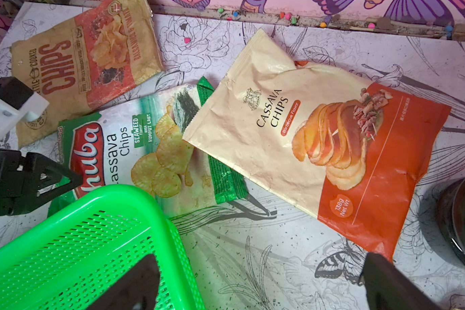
distance, fingertips to the basket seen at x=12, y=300: 40 cm
forward gap from the jaw tips along the tool axis to the cream-and-orange bag seen at x=327, y=137: 21 cm
the cream-and-orange bag seen at x=327, y=137 left-right offset from the gripper axis: right 8 cm
